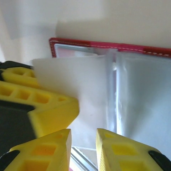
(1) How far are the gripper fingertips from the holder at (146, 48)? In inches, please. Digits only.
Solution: 2.6
